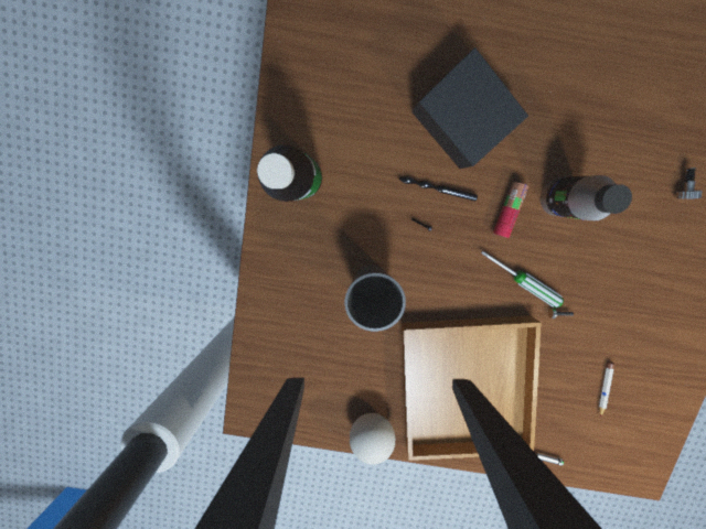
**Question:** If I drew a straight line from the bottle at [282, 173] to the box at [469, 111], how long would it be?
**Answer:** 22.7 cm

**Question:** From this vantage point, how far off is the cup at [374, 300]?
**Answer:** 47.9 cm

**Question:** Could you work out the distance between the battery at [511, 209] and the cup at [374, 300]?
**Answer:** 21.4 cm

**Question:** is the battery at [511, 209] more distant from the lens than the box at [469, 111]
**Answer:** Yep

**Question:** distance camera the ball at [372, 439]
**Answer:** 47.3 cm

